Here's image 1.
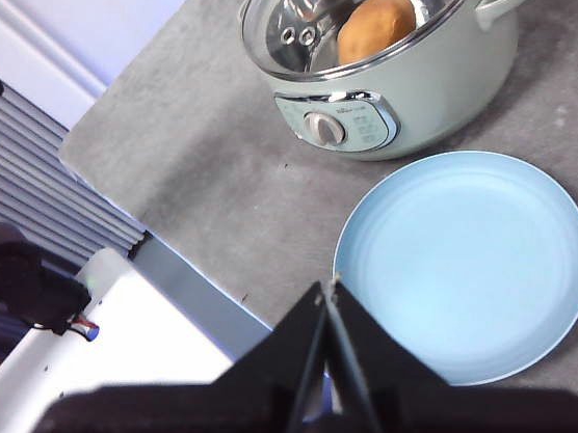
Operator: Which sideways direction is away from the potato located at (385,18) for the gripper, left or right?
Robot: left
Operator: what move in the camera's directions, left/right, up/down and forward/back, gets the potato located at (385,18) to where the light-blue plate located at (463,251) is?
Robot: right by 0.060 meters / down by 0.211 meters / back by 0.043 meters
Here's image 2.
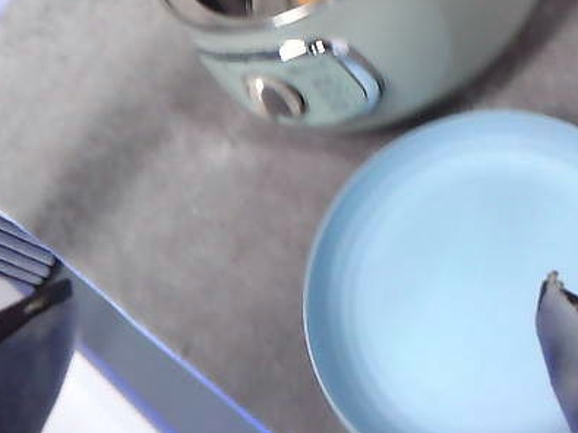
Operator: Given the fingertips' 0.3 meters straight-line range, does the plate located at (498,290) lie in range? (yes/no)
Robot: yes
